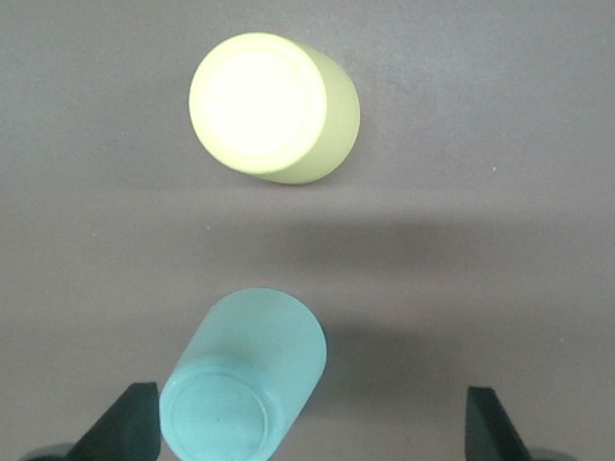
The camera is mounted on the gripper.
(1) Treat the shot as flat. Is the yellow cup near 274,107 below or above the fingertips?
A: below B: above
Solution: B: above
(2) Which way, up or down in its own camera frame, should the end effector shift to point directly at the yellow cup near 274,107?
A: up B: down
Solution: A: up
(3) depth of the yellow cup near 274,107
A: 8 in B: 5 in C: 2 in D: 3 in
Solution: A: 8 in
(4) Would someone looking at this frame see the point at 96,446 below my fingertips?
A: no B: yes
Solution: B: yes
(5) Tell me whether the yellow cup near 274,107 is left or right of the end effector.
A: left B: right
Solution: A: left
